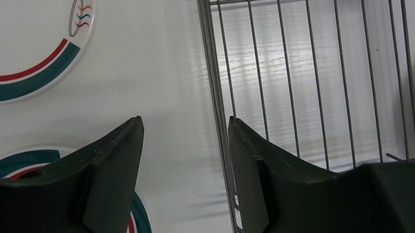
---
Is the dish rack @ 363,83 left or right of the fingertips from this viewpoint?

Right

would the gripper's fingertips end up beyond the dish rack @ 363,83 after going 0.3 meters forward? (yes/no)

Yes

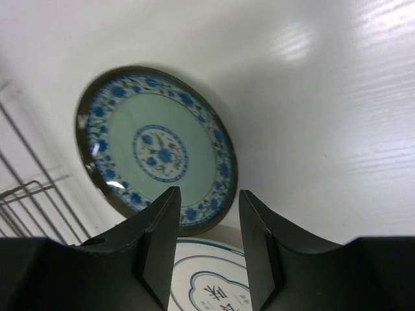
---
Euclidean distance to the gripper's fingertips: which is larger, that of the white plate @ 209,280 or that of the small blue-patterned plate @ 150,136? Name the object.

The white plate

